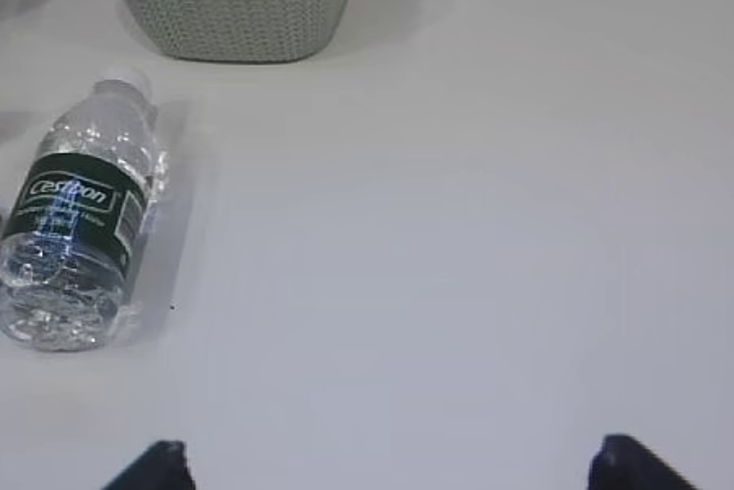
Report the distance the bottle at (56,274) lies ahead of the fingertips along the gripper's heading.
Roughly 24 centimetres ahead of the tips.
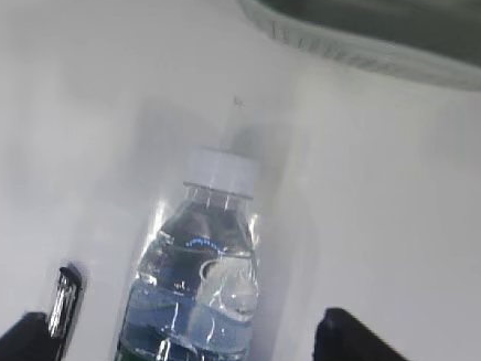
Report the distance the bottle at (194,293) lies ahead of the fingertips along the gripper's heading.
Roughly 9 centimetres ahead of the tips.
